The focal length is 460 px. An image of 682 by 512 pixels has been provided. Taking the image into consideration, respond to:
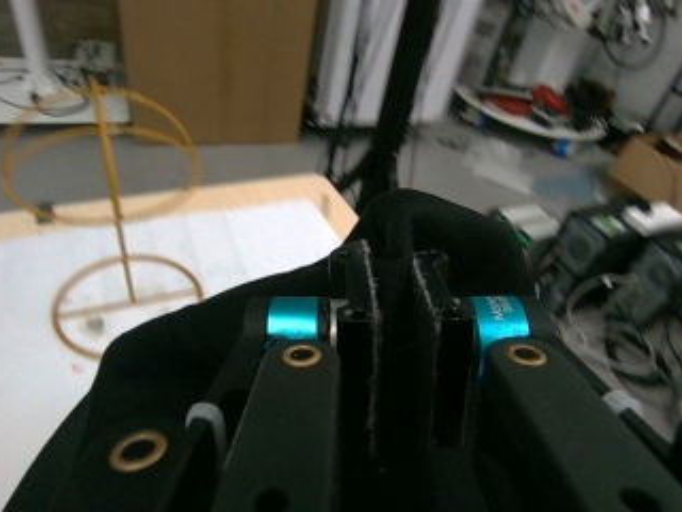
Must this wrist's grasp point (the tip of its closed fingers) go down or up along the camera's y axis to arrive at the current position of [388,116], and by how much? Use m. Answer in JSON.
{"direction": "up", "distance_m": 0.460}

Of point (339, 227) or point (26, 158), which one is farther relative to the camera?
point (26, 158)

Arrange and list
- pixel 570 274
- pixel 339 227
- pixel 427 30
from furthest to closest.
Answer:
pixel 570 274 > pixel 427 30 > pixel 339 227

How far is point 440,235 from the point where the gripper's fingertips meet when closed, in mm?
52

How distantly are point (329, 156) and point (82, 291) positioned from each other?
1.041m

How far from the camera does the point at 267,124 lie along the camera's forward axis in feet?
7.016

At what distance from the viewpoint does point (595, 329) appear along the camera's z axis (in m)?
1.634

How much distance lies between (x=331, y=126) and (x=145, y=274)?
1.802 m

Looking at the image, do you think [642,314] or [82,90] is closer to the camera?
[642,314]

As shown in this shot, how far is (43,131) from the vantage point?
1.942 meters

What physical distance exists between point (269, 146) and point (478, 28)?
1.514 m

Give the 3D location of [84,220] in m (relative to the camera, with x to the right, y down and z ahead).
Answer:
(-0.347, -0.048, 0.619)

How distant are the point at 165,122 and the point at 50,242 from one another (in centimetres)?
154.3

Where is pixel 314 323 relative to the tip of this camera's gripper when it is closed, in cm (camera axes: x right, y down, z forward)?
(-1.2, 0.5, -3.2)

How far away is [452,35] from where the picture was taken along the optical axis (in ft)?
7.367

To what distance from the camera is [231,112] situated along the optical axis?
203.7cm

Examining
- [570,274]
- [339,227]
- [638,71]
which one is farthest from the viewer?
[638,71]

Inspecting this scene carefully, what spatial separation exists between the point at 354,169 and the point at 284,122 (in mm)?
685

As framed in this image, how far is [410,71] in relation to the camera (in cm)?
140.9

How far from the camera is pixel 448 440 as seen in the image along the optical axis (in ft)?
0.276

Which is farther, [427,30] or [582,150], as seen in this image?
[582,150]

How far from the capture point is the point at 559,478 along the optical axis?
4.9 cm

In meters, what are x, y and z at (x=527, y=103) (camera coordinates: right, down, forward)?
(1.127, -0.923, 2.803)

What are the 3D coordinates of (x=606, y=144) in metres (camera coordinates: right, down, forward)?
(1.677, -0.708, 2.929)

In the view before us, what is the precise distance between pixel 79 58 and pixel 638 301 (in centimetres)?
250.9

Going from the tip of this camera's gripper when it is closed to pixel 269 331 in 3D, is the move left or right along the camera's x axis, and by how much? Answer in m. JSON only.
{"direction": "left", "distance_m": 0.020}

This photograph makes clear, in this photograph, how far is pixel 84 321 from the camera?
50.0 centimetres
